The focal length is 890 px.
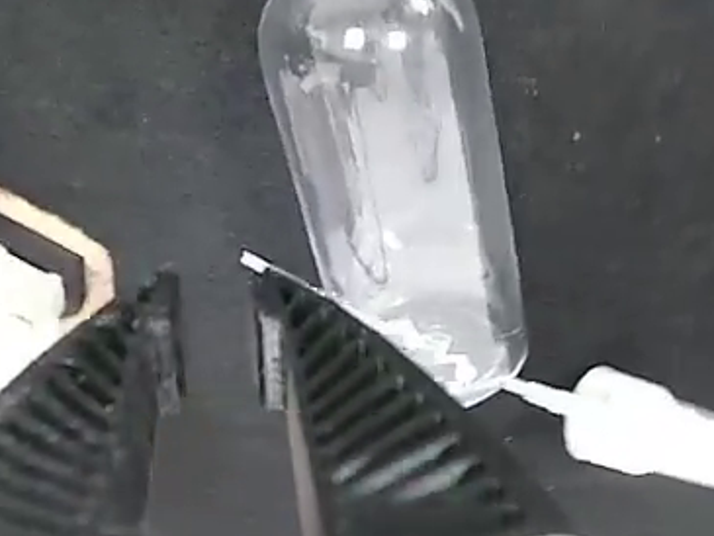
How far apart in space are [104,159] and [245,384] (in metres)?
0.074

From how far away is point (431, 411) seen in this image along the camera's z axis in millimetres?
107

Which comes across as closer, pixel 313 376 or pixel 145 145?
pixel 313 376

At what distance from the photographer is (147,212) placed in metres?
0.209

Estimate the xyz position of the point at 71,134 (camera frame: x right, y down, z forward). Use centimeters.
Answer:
(-6.5, -3.0, 19.6)

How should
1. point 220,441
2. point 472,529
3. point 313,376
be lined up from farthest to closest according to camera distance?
point 220,441 → point 313,376 → point 472,529

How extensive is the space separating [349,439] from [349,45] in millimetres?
81

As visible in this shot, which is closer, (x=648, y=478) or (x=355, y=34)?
(x=355, y=34)

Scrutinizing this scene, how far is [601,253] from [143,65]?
11.5 centimetres

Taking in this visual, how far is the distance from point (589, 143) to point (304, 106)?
7.0 cm

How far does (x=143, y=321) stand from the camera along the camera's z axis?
11.8cm

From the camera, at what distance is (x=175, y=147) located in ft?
0.652

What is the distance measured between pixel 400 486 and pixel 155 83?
0.405ft

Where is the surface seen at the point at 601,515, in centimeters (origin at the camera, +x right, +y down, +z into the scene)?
(6.8, 6.9, 26.9)

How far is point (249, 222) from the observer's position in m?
0.211

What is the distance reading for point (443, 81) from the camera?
0.164 meters

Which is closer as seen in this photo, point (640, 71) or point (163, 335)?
point (163, 335)

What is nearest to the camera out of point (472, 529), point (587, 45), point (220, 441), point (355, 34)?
point (472, 529)

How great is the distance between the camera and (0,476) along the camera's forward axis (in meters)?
0.092

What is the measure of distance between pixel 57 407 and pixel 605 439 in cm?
16.8

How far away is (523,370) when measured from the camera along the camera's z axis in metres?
0.238

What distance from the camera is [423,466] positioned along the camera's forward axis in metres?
0.098

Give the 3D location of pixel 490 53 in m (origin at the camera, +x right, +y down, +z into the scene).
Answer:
(0.028, -0.045, 0.188)
